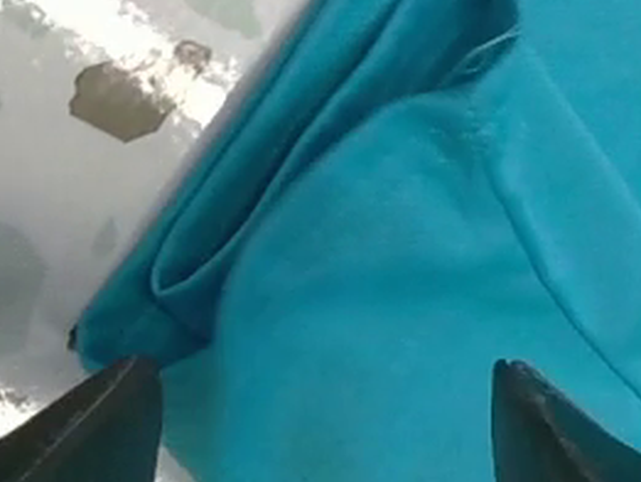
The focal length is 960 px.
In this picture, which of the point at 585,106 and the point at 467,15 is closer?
the point at 467,15

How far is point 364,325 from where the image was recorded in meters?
0.203

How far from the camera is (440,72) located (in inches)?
7.67

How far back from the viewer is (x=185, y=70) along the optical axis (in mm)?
172

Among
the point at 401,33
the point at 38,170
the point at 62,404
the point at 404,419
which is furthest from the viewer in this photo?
the point at 404,419

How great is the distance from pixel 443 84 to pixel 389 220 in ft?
0.098

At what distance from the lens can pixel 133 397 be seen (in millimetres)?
132

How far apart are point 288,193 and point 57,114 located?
45mm

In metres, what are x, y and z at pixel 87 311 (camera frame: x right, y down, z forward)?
(-0.041, 0.012, 0.173)

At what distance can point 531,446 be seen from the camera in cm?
11.2

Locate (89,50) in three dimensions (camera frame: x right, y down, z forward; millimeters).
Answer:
(-39, -32, 163)

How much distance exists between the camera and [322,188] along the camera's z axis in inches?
7.33

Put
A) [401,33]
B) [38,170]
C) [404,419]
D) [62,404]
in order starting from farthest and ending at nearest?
1. [404,419]
2. [401,33]
3. [38,170]
4. [62,404]

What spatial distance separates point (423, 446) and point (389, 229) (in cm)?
5.4

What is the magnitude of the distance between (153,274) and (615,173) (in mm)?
121

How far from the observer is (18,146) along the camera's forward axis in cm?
16.0

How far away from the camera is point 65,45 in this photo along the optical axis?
0.526 feet

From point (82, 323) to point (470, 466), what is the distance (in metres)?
0.105

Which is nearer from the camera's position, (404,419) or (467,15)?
(467,15)

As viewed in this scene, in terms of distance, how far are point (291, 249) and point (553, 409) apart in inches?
3.15

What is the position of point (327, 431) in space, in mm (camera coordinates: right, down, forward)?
(2, 40, 205)

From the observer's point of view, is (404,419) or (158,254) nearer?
(158,254)

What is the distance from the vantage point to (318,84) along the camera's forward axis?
0.606 ft
